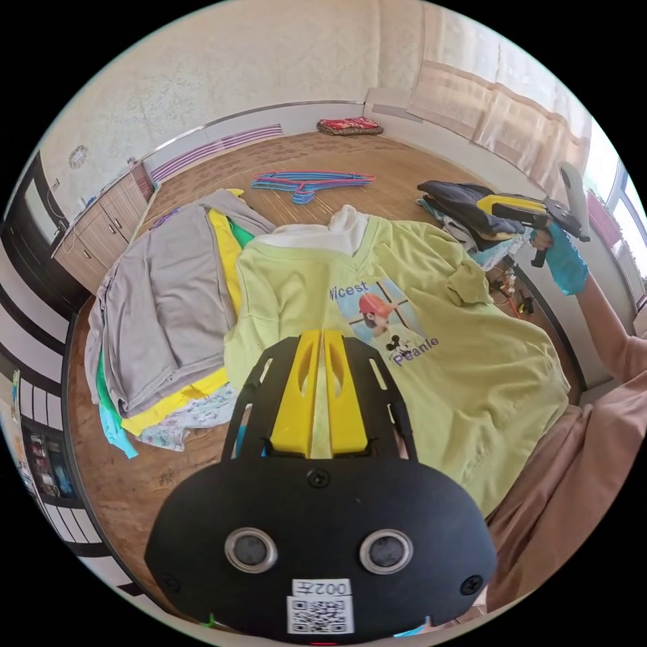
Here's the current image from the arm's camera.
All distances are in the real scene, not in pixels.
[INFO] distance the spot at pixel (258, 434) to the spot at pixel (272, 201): 70.8 centimetres
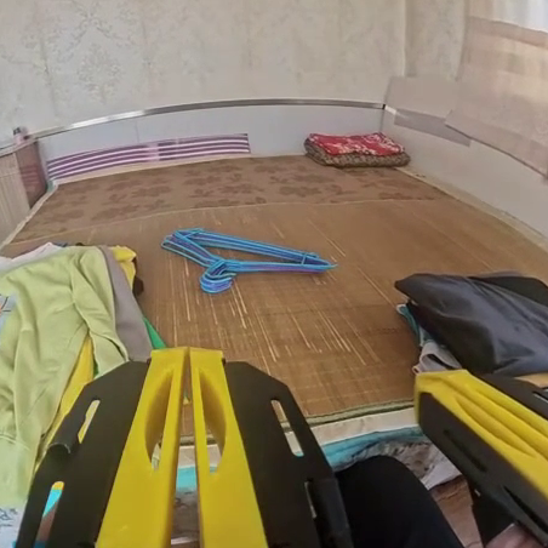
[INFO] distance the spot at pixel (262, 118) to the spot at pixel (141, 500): 226.3 centimetres
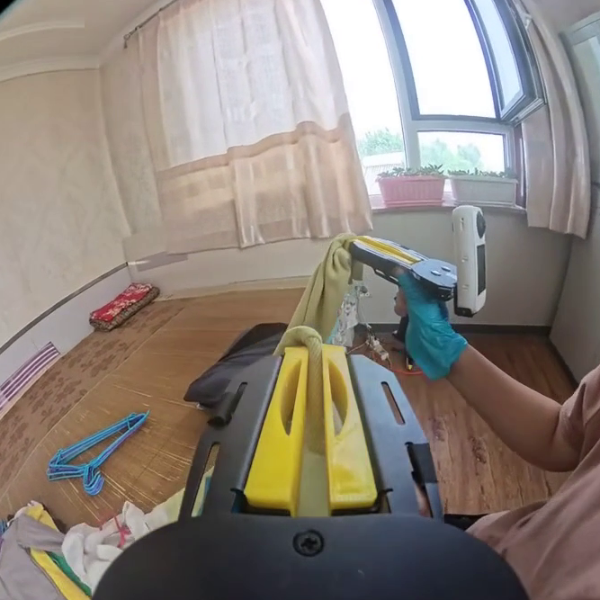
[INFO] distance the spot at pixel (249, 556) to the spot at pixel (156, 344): 140.2 centimetres
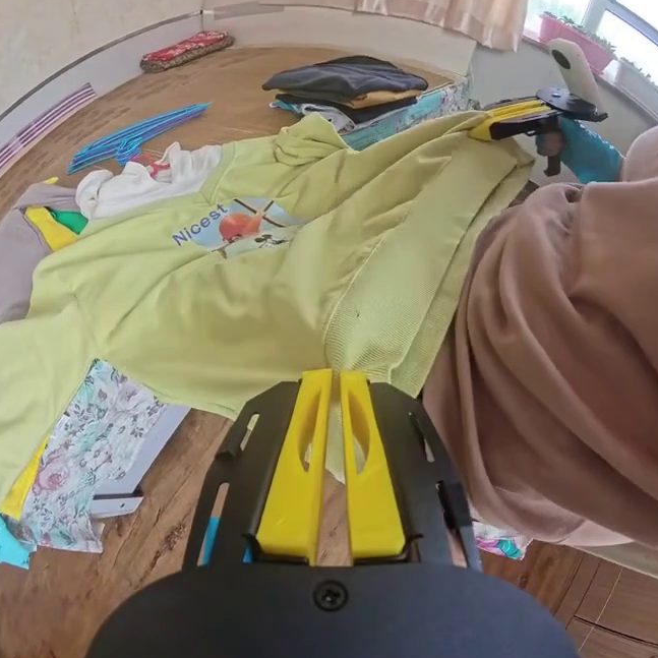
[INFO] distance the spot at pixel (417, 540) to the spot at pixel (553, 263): 19.9 centimetres
